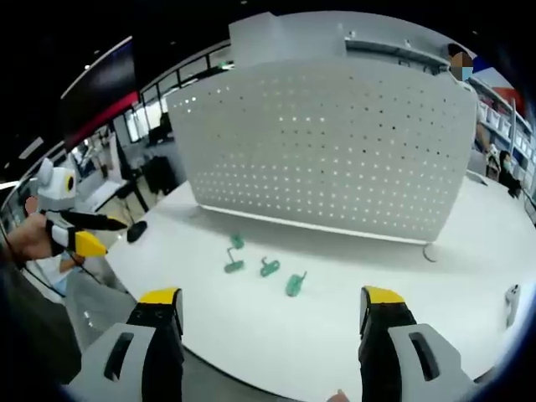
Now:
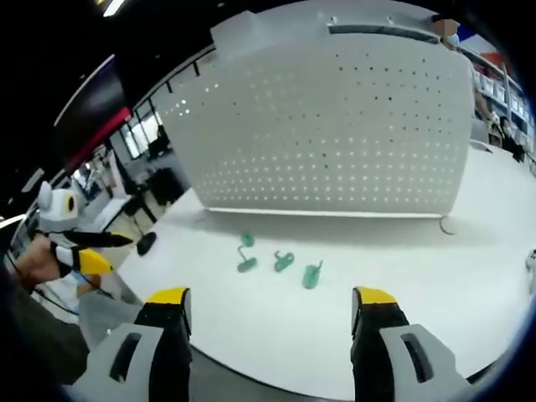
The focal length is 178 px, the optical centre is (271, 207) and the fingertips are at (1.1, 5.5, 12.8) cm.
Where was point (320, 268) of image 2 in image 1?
[303, 278]
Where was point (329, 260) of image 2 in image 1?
[313, 271]
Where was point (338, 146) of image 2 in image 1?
[337, 165]
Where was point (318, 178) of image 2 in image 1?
[313, 193]
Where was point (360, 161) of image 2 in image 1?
[355, 182]
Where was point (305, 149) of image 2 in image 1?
[304, 163]
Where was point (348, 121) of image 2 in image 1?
[350, 143]
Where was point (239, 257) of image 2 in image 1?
[228, 258]
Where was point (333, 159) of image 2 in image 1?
[330, 177]
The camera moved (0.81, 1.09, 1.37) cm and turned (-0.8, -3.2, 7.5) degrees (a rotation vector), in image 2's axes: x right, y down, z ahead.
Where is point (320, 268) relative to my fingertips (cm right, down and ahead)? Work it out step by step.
Match in image 1: (303, 278)
Lens distortion: small
Without the rotation = (303, 278) rotated by (0.8, 3.2, -7.5) degrees = (322, 271)
Disparity in y = 271 - 268 = 3 px, too small to triangulate
Estimated depth ≈ 30.2 cm
Right of the camera ≈ 8.9 cm
Down from the camera ≈ 11.1 cm
Offset = (right, down, depth) - fingertips = (8.9, 11.1, 30.2) - (1.1, 5.5, 12.8) = (7.8, 5.6, 17.4) cm
Between the fingers? no
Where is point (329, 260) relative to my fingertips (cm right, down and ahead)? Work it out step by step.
Match in image 1: (313, 271)
Lens distortion: small
Without the rotation = (313, 271) rotated by (0.8, 3.2, -7.5) degrees = (331, 262)
Disparity in x = 331 - 329 = 2 px, too small to triangulate
Estimated depth ≈ 31.1 cm
Right of the camera ≈ 10.9 cm
Down from the camera ≈ 9.9 cm
Offset = (right, down, depth) - fingertips = (10.9, 9.9, 31.1) - (1.1, 5.5, 12.8) = (9.8, 4.4, 18.3) cm
Between the fingers? no
